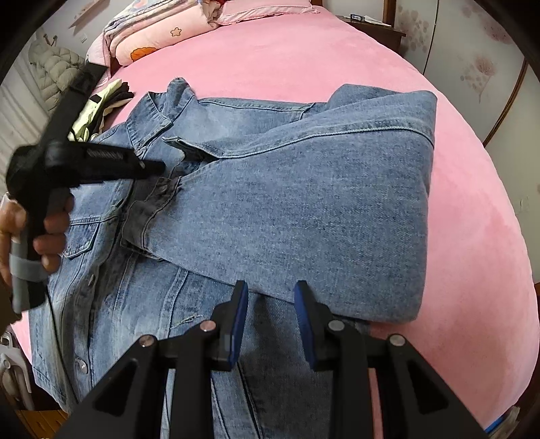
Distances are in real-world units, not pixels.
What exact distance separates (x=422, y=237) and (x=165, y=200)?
0.725 ft

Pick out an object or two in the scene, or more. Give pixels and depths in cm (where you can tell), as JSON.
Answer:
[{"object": "quilt", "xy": [152, 31]}, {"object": "blue denim jacket", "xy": [304, 189], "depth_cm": 13.6}, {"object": "nightstand", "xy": [370, 28]}, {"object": "cuff", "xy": [148, 216], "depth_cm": 18.4}, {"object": "pink bed", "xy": [473, 235]}]

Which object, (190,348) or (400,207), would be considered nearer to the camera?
(190,348)

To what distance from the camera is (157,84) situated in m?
0.405

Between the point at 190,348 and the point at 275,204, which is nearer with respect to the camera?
the point at 190,348

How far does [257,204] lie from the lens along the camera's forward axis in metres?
0.149

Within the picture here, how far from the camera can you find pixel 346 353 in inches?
2.39

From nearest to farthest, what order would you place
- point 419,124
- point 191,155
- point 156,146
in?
point 419,124, point 191,155, point 156,146

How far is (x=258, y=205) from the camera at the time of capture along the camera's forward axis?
14.9 cm

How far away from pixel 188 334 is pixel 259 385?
8.3cm

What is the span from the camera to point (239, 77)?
1.074ft

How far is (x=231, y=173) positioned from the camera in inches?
6.53

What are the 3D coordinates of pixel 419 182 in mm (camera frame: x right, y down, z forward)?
(95, -32, 105)

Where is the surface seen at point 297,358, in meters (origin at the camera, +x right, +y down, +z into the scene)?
(0.018, 0.087, 0.123)

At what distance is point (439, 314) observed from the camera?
120mm

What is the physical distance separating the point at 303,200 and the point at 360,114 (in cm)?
8.6

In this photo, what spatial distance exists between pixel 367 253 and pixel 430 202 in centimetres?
12.3

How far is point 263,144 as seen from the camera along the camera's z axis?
163mm
